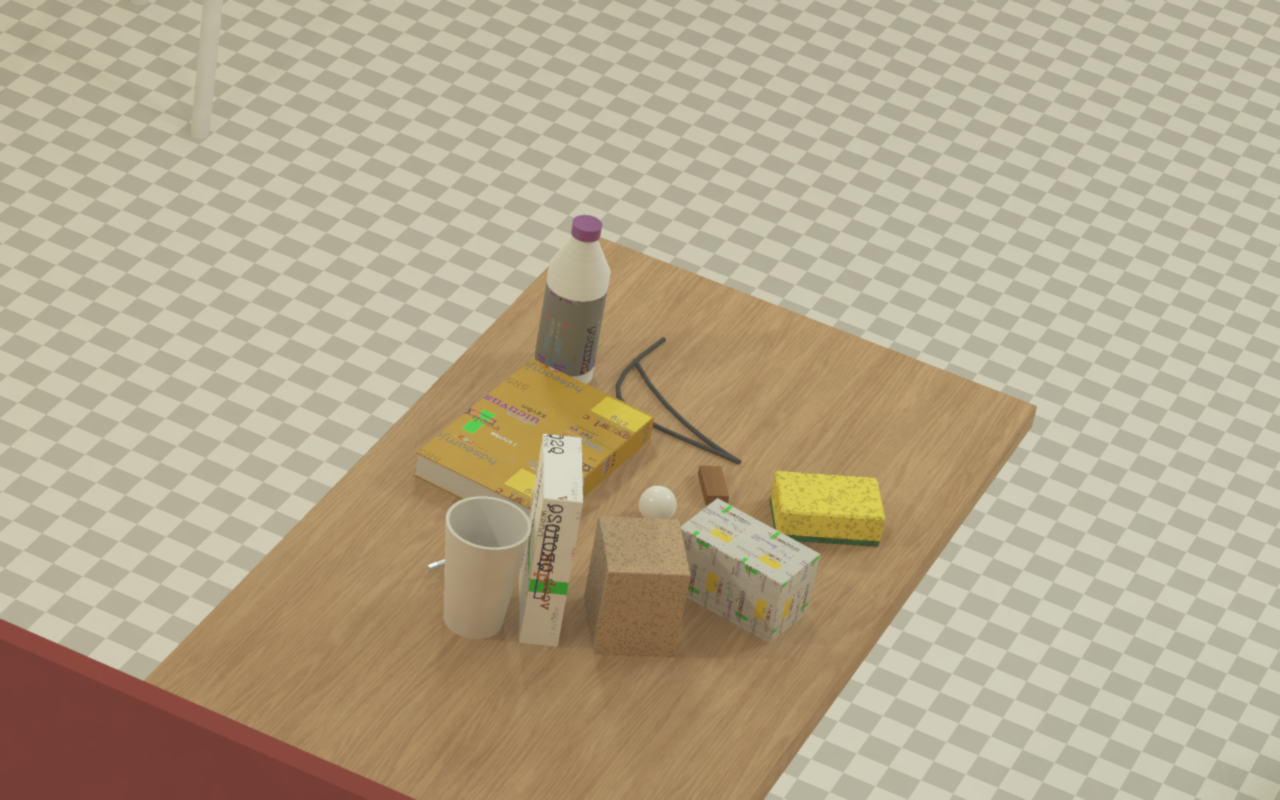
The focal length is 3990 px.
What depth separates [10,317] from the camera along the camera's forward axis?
17.792ft

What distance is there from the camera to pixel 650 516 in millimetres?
3845

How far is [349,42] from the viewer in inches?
241.73

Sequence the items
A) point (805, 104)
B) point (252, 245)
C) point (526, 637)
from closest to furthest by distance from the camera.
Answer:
point (526, 637)
point (252, 245)
point (805, 104)

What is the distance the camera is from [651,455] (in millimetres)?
3952

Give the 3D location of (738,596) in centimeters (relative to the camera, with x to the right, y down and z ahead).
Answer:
(9.2, 18.4, 373.5)

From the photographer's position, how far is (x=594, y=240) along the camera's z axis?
394.1cm

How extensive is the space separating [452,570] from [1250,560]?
79.48 inches

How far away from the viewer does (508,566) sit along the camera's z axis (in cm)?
362.8

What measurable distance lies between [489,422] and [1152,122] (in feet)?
8.607

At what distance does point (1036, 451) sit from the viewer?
5.527m

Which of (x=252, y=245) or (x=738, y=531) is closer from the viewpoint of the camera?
(x=738, y=531)

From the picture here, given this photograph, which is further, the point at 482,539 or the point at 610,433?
the point at 610,433

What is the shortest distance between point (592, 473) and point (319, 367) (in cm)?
161.5

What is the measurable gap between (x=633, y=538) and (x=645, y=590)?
0.055 m

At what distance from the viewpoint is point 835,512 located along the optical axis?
3.860 metres

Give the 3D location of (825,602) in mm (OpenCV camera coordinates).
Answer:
(177, 193, 3802)
